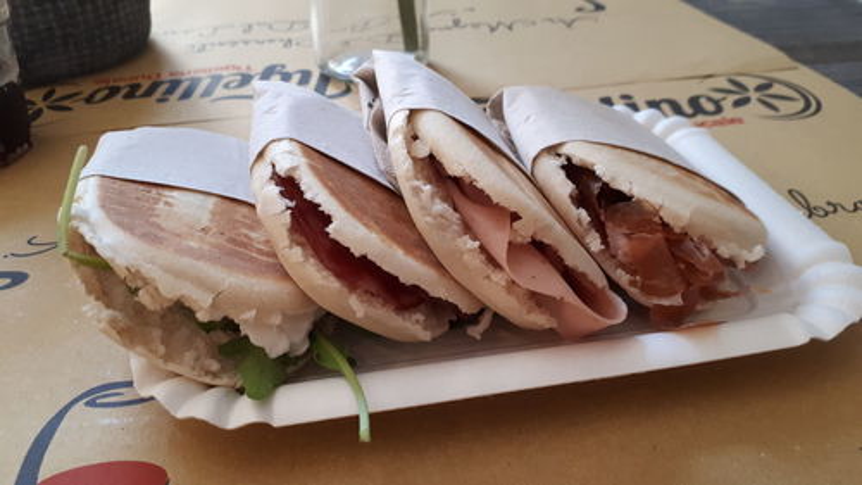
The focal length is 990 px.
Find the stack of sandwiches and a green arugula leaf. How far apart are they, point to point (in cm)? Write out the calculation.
Stack of sandwiches: at (397, 233), depth ≈ 33.4 cm
Green arugula leaf: at (69, 214), depth ≈ 33.0 cm
Gap in the image plane ≈ 11.0 cm
Depth gap = 33.4 - 33.0 = 0.4 cm
Straight-line distance = sqrt(gap in the image plane^2 + depth gap^2) = sqrt(11.0^2 + 0.4^2) = 11.0 cm
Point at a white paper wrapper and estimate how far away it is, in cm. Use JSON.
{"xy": [568, 123], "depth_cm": 36.9}
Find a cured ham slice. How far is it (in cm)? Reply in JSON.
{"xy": [533, 264], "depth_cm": 33.7}
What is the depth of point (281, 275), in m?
0.33
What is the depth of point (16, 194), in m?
0.50
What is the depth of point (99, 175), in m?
0.35
